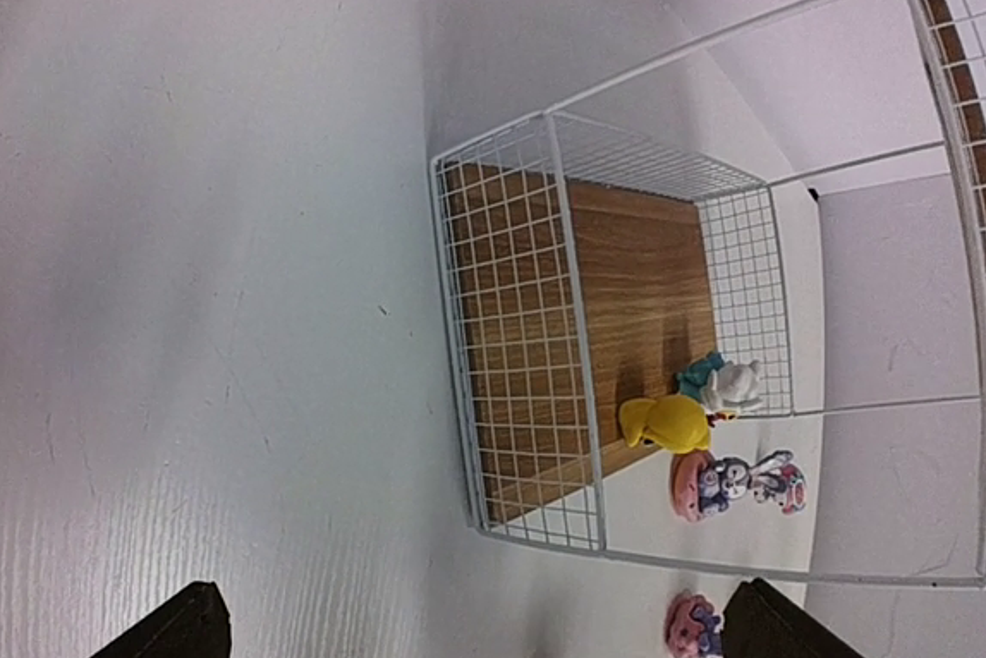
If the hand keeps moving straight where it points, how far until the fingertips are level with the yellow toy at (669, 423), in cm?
22.6 cm
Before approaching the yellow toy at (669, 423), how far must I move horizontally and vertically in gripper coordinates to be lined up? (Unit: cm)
Right by 11.8 cm, down by 11.6 cm
